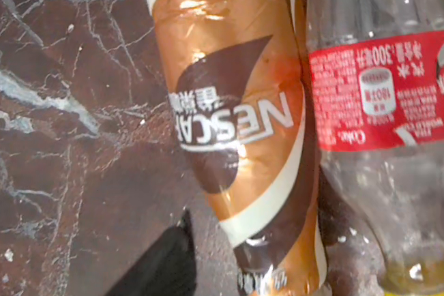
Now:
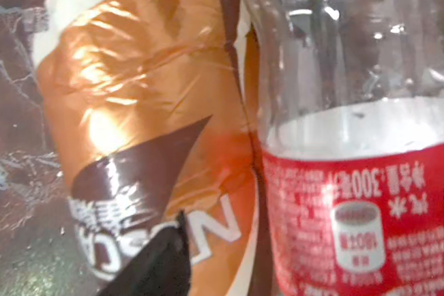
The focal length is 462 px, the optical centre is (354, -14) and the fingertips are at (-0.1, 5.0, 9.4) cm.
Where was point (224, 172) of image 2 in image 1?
[281, 78]
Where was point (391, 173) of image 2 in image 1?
[398, 48]
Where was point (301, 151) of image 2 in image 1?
[338, 42]
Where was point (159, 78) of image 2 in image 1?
[238, 4]
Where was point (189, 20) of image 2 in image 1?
out of view
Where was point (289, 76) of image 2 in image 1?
out of view
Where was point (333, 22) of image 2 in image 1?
out of view
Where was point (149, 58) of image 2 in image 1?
out of view
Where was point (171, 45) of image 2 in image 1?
out of view
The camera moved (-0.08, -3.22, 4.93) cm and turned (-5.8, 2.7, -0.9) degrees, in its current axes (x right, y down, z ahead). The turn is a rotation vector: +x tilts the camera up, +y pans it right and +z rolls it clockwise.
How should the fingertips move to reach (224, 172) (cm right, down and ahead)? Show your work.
Same point in image 1: (281, 78)
Lens distortion: small
Without the rotation = (281, 78) rotated by (5.8, -2.7, 0.9) degrees = (259, 29)
Parallax in y = 29 − 172 = -143 px
Pixels from centre = 29 − (-14) = 43 px
Depth = (focal length × move down − pixels from centre × move ahead) ÷ parallax = (462 × (-3.22) − 43 × 4.93) ÷ (-143) = (-1487.64 − 211.99) ÷ (-143) = -1699.63 ÷ (-143) = 11.9 cm
Right of the camera ≈ -3.3 cm
Down from the camera ≈ 4.5 cm
From the fingertips = (right, down, depth) − fingertips = (-3.3, 4.5, 11.9) − (-0.1, 5.0, 9.4) = (-3.2, -0.5, 2.5) cm
Would the fingertips close on that exact spot? no
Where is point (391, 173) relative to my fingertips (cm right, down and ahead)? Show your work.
Same point in image 1: (398, 48)
Lens distortion: small
Without the rotation = (398, 48) rotated by (5.8, -2.7, 0.9) degrees = (375, 1)
Parallax in y = 1 − 173 = -172 px
Pixels from centre = 1 − (-14) = 15 px
Depth = (focal length × move down − pixels from centre × move ahead) ÷ parallax = (462 × (-3.22) − 15 × 4.93) ÷ (-172) = (-1487.64 − 73.95) ÷ (-172) = -1561.59 ÷ (-172) = 9.1 cm
Right of the camera ≈ 0.7 cm
Down from the camera ≈ 3.4 cm
From the fingertips = (right, down, depth) − fingertips = (0.7, 3.4, 9.1) − (-0.1, 5.0, 9.4) = (0.8, -1.6, -0.3) cm
Would the fingertips close on that exact spot? maybe
